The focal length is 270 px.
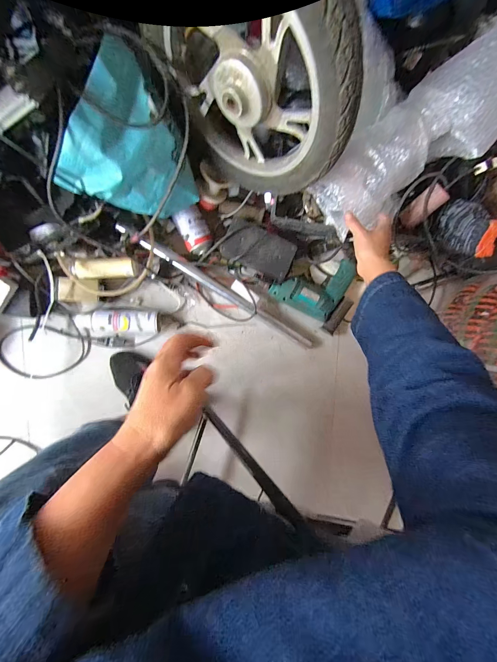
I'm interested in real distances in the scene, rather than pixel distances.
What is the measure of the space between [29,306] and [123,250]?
25.2cm

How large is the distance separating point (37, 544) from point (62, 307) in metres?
0.614

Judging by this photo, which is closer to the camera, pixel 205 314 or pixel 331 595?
pixel 331 595

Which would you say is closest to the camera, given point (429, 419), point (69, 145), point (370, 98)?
point (429, 419)

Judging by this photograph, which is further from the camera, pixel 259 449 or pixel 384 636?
pixel 259 449

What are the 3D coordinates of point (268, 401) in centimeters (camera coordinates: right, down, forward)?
(5.6, 19.9, 77.3)

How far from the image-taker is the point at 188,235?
2.044 ft

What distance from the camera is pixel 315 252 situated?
0.695 metres

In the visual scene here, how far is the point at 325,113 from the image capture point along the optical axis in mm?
367

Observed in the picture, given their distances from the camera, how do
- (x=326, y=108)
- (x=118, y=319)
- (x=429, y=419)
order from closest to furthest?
(x=429, y=419) < (x=326, y=108) < (x=118, y=319)

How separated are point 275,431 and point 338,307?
39.5 centimetres

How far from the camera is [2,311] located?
584mm

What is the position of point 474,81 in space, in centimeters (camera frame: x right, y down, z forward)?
(35.5, -39.4, 43.1)

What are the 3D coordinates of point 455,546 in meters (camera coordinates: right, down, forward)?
(0.091, 0.094, 0.120)

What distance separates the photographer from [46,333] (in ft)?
2.174

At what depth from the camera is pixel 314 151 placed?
42.2 cm

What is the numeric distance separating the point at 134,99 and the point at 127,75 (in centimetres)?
2.9

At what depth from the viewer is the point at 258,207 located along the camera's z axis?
0.629 meters

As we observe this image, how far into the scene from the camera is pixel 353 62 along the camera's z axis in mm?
314

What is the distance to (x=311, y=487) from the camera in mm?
796

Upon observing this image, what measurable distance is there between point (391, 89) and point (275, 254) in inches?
14.20

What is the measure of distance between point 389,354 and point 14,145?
625 millimetres

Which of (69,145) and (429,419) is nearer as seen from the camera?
(429,419)
